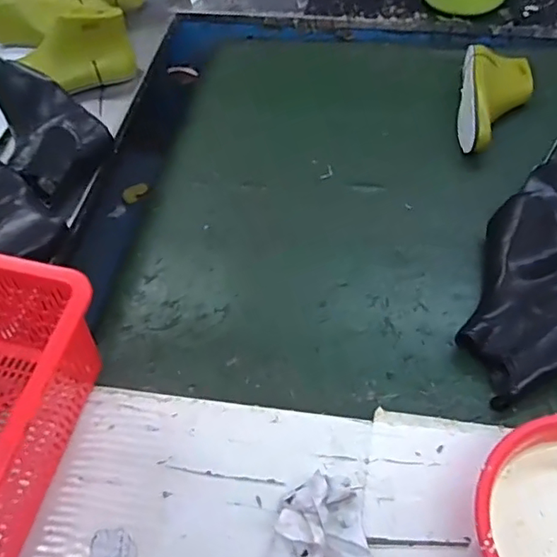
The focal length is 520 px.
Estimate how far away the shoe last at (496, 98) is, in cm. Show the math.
Edges: (482, 45), (469, 154)
Actual size ~ 17.1 cm
Size in the image = sqrt((482 - 469)**2 + (154 - 45)**2) = 110 px
Depth = focal length * actual size / size in the image = 520 * 17.1 / 110 = 80.8 cm
